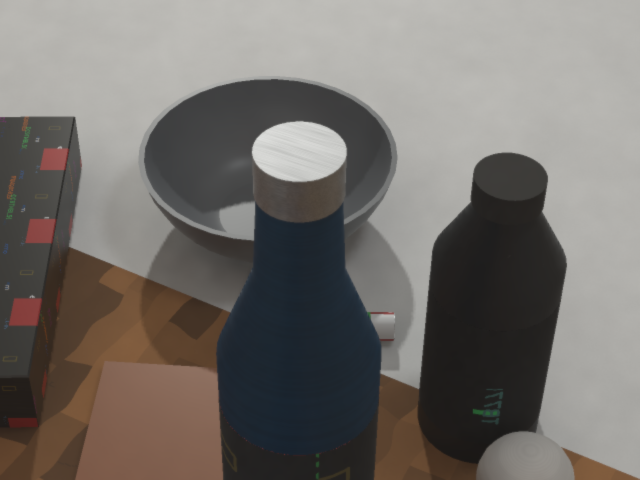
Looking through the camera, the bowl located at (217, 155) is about 77.5 cm away.
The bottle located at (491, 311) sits 56.8 cm from the camera.
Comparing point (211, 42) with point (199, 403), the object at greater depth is point (211, 42).
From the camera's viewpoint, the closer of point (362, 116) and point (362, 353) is point (362, 353).
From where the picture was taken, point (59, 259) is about 70.9 cm away.
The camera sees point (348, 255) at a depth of 73.8 cm.
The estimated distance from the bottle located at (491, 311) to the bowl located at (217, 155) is 25.5 cm.
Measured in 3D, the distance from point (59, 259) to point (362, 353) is 27.2 cm.
